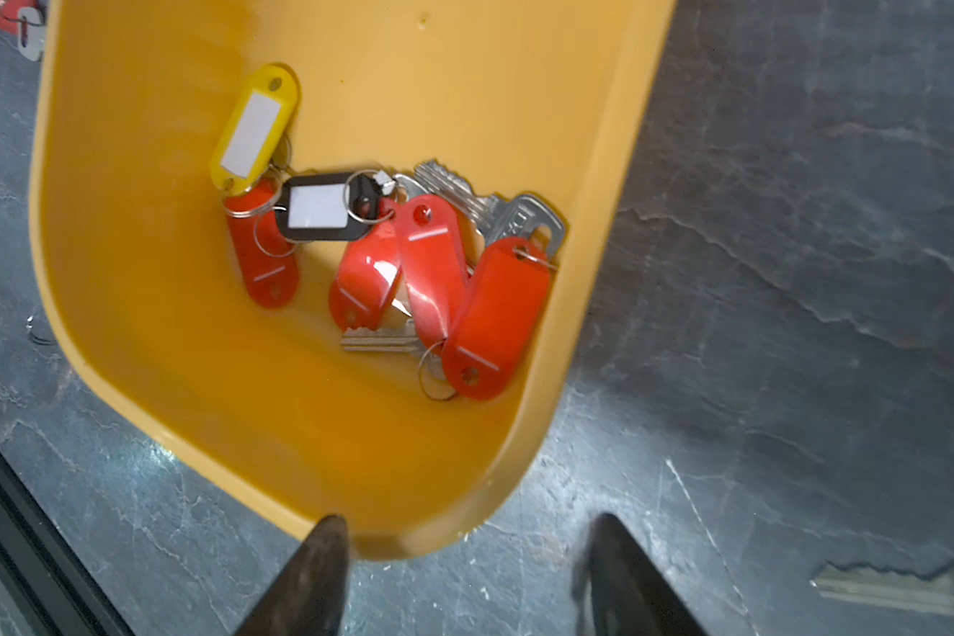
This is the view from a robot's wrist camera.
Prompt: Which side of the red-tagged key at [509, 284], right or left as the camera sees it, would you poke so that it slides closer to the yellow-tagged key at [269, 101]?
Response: right

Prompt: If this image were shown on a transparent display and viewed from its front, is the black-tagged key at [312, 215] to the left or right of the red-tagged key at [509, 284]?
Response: left

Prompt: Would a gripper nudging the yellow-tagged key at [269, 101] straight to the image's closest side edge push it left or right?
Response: left

